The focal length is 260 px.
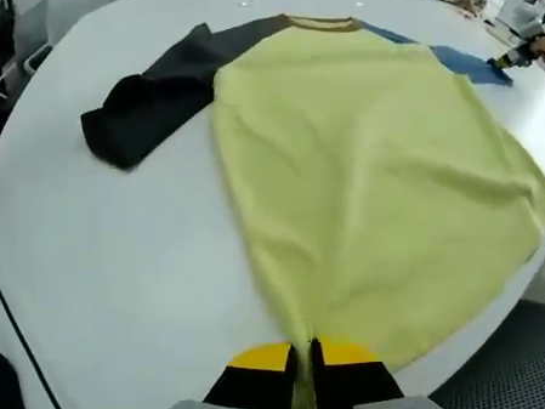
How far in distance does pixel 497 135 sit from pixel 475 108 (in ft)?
0.15

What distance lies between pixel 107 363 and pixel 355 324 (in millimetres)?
147

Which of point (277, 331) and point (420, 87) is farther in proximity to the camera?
point (420, 87)

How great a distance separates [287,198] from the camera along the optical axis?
6.25 inches

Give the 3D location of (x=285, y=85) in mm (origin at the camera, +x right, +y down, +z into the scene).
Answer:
(10, -108, 216)

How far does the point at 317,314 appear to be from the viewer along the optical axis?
125 millimetres

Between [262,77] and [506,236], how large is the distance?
0.856 ft

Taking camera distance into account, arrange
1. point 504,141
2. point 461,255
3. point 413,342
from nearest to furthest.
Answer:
point 413,342
point 461,255
point 504,141

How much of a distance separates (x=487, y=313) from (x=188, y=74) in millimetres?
313

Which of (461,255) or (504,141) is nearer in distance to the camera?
(461,255)

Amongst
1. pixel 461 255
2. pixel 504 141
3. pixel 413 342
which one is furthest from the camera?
pixel 504 141

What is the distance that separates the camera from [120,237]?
146 millimetres

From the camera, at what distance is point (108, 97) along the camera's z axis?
0.582 feet

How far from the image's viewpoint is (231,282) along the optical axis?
0.14 meters

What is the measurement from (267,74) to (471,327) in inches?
10.53

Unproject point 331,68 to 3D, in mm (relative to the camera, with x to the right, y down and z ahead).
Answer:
(58, -143, 237)

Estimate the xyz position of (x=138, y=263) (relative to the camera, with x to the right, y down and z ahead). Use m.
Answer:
(-0.082, 0.034, 0.138)

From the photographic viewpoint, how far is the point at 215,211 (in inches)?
6.15

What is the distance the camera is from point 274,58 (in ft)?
0.80

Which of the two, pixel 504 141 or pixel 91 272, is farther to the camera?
pixel 504 141

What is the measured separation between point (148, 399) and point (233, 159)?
0.16 m

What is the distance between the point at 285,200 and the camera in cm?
15.8

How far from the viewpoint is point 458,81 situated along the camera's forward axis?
0.853 feet
